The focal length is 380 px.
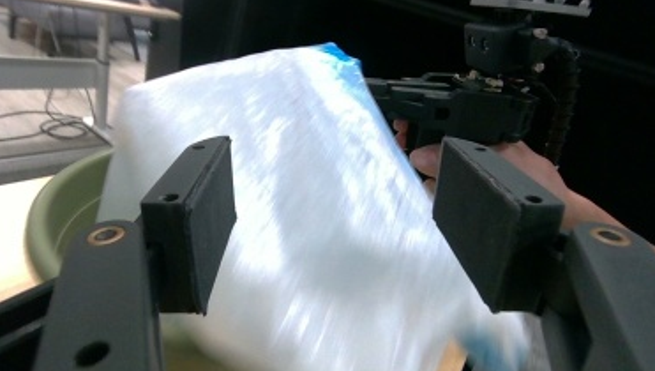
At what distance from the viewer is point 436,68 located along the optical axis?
122.1 cm

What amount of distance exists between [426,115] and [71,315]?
21.9 centimetres

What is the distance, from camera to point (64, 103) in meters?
2.165

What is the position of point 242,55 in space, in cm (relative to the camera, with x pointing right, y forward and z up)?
(-36.1, 160.2, 55.2)

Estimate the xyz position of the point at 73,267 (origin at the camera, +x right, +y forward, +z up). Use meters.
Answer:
(-0.043, 0.063, -0.014)

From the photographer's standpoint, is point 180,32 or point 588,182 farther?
point 180,32

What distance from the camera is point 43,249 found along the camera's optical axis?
0.567ft

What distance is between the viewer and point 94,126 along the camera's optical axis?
201.3 cm

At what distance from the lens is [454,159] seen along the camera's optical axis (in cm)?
10.4

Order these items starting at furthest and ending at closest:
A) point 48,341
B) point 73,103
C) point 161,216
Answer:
point 73,103, point 161,216, point 48,341

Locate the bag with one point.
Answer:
(309, 168)

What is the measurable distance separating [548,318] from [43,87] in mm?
2182

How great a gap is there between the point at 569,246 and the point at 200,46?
6.021 ft

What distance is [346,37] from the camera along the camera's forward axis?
1.384 metres

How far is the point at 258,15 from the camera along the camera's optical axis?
5.028ft

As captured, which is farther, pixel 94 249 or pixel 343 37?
pixel 343 37

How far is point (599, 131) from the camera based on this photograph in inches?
40.66

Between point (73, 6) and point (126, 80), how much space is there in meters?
1.630
